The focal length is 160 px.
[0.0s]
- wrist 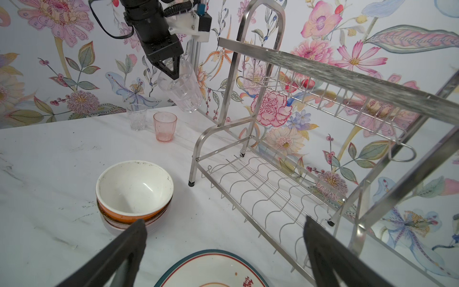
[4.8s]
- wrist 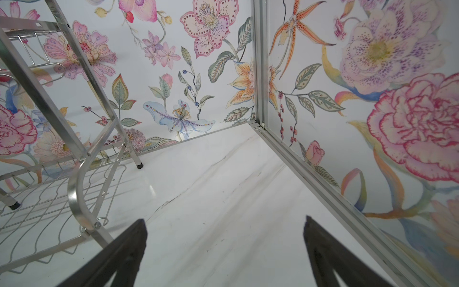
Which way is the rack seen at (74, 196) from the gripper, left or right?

left

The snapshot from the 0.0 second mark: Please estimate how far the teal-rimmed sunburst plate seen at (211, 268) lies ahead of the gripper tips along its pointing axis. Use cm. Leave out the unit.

8.5

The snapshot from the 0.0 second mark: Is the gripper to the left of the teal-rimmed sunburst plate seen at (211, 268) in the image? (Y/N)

N

